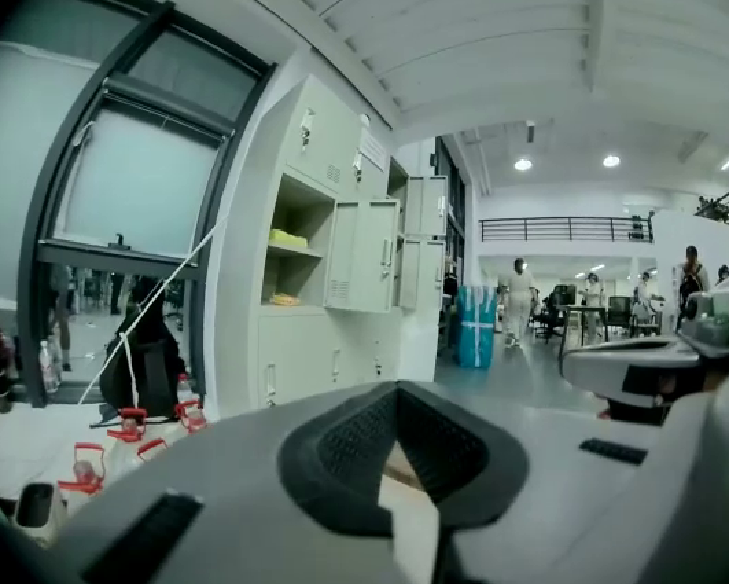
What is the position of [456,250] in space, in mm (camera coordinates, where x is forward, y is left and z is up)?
(5114, -2451, 1101)

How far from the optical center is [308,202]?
840mm

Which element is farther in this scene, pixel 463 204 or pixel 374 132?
pixel 463 204

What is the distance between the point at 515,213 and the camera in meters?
5.470

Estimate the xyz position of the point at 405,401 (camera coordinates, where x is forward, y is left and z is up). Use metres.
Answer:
(0.098, -0.020, -0.057)

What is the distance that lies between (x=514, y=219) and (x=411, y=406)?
767.5 cm

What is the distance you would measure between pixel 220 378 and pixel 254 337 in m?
0.391

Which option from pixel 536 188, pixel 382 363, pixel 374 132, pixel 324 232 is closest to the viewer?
pixel 324 232

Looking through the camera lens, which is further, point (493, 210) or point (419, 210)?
point (493, 210)

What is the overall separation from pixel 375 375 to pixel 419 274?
2.122 ft

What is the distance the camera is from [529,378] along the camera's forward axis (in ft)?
5.373

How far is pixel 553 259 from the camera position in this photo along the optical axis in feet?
15.726

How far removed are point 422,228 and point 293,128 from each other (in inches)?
35.91

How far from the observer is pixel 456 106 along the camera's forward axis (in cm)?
136.4

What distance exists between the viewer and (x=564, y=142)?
2.927 m

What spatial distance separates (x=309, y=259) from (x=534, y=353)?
341.4 cm

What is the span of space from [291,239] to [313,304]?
266mm

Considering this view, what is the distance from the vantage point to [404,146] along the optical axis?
2068mm

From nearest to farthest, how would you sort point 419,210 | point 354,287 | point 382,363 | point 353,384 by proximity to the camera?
point 354,287
point 353,384
point 382,363
point 419,210

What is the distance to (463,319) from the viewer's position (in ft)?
6.829

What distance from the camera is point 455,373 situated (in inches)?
74.72

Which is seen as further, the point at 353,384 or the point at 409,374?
the point at 409,374

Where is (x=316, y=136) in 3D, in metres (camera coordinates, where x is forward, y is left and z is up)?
(0.660, 0.196, 0.577)
